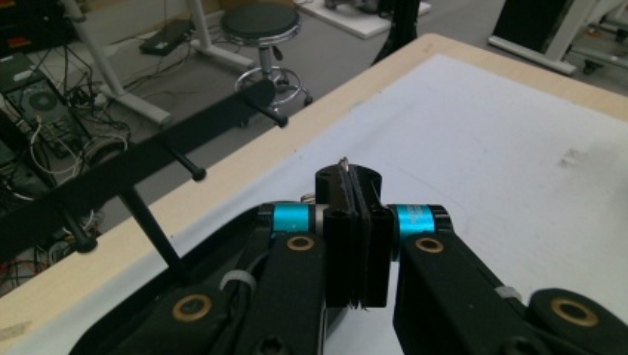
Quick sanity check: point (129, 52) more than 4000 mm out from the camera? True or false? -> False.
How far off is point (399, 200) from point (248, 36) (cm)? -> 100.8
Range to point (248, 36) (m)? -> 1.174
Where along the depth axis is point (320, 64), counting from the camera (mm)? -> 1895
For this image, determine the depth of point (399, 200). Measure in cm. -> 40.2
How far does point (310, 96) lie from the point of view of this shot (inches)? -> 63.4
